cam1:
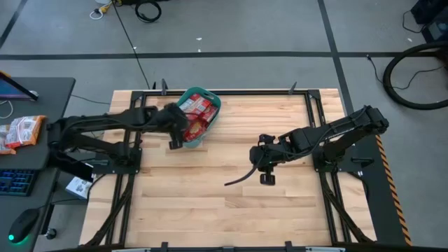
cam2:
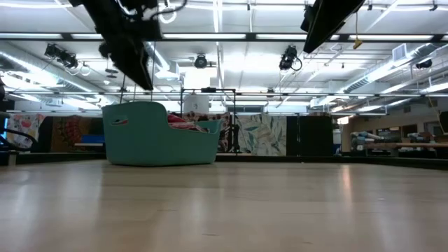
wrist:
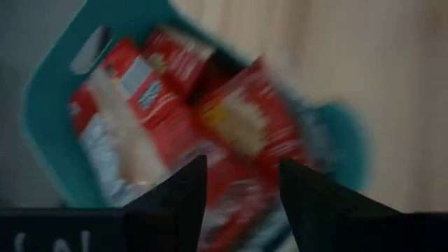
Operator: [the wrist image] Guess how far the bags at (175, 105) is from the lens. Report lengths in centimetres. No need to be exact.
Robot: 16cm
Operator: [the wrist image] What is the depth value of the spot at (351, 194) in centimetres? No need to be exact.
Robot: 7cm
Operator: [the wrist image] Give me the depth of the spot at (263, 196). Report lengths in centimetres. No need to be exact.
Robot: 14cm
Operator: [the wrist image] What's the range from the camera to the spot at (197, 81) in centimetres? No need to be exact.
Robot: 18cm
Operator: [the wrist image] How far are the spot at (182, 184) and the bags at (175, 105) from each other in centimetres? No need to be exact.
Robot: 9cm
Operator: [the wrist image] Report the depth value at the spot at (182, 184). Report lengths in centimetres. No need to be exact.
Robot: 7cm
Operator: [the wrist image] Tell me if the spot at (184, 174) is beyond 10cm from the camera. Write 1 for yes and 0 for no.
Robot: 0
